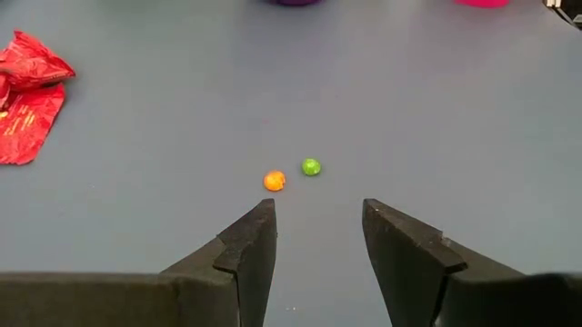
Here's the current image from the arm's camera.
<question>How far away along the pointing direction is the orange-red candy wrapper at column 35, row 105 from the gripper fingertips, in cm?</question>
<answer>16 cm</answer>
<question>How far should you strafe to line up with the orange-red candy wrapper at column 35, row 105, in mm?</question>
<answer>Left by 232 mm</answer>
